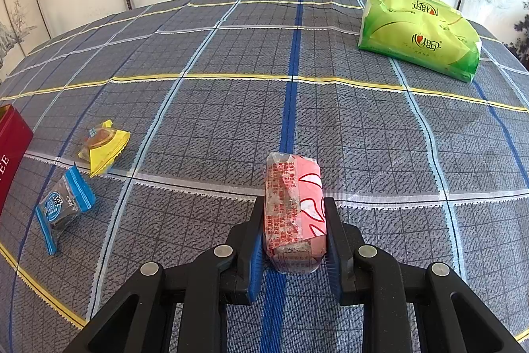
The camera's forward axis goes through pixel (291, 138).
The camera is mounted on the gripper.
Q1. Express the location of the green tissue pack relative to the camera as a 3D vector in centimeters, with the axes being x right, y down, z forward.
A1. 12.3, -9.9, 20.2

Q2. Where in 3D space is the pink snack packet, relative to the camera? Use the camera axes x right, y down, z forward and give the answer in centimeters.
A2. 0.0, 2.8, 9.7

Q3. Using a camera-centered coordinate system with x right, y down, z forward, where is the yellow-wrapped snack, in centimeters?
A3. -12.8, 0.3, 12.9

